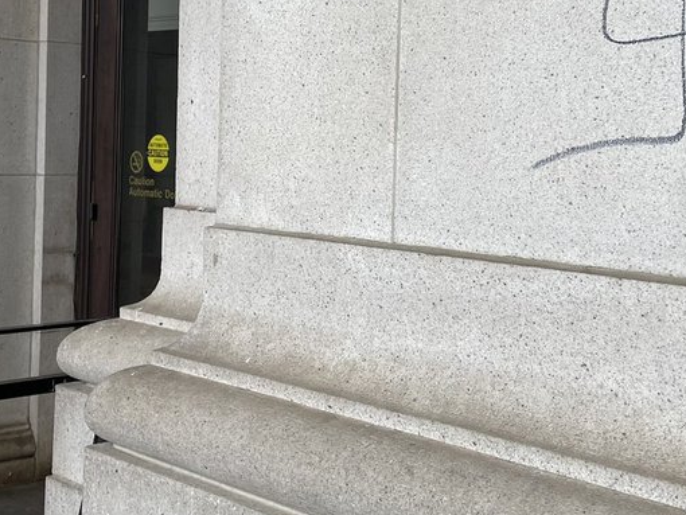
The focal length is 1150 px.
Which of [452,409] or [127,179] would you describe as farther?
[127,179]

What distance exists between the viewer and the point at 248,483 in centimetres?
260

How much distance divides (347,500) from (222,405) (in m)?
0.47

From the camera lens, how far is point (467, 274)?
7.69 ft

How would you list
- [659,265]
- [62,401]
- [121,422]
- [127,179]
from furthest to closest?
[127,179] > [62,401] > [121,422] > [659,265]

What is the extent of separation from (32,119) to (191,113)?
11.7ft

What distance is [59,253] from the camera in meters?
7.26

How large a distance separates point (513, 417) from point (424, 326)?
299mm

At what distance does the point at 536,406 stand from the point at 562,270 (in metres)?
0.27

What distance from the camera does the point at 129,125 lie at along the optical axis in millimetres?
6988

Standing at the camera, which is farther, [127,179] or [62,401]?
[127,179]

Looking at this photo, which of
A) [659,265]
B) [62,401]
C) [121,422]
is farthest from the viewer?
[62,401]

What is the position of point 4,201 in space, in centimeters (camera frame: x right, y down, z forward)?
(-204, -35, 716)

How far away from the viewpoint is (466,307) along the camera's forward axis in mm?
2351

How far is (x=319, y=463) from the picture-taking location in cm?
241

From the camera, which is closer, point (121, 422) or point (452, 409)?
point (452, 409)

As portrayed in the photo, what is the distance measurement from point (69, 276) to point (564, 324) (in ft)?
18.3

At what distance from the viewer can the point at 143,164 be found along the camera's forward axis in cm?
687

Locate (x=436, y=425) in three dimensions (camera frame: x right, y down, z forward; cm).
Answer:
(19, 33, 233)

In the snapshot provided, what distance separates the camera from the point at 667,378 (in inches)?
78.5

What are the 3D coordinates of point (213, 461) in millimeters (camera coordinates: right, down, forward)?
(-287, 455, 2672)

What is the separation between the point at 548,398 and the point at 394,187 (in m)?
0.60

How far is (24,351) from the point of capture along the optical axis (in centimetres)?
726
